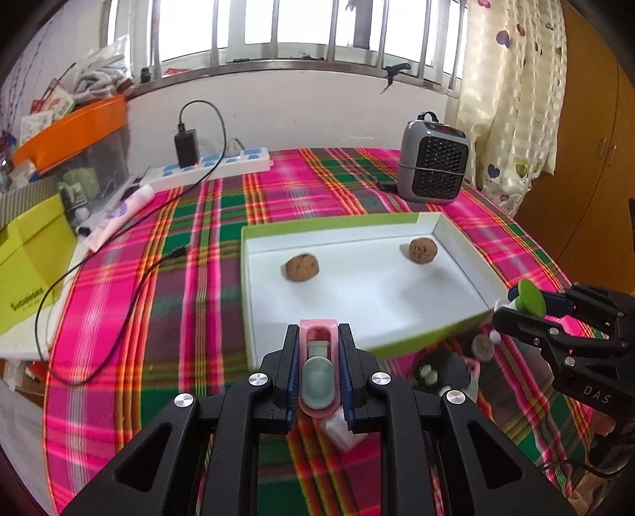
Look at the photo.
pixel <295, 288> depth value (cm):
22.4
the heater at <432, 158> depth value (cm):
30.0
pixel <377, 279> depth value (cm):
23.8
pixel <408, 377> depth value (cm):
16.8
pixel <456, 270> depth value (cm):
25.2
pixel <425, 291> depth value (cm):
23.0
